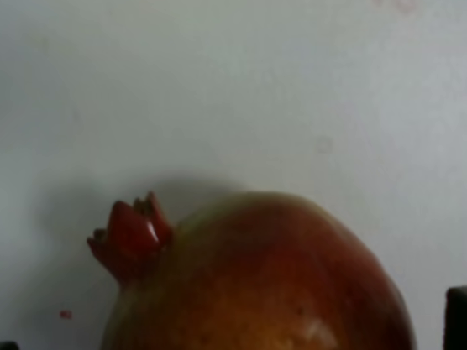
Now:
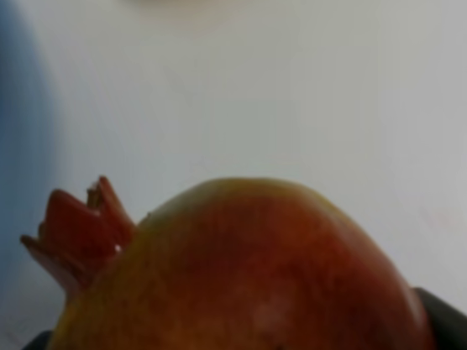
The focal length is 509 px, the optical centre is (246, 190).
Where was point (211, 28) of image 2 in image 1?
out of view
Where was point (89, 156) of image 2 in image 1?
out of view
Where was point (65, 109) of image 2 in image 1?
out of view
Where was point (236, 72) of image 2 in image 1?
out of view
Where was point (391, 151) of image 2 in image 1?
out of view
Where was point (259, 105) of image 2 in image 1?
out of view
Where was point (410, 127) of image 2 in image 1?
out of view
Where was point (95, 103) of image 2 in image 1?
out of view
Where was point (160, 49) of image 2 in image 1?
out of view
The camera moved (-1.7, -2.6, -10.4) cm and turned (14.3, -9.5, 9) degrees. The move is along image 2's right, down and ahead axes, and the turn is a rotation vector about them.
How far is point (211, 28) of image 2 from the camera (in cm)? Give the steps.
Match in image 1: out of view, so can't triangulate
Estimated depth: about 20.1 cm
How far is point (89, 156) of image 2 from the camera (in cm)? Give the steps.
Match in image 1: out of view, so can't triangulate
Estimated depth: about 19.7 cm
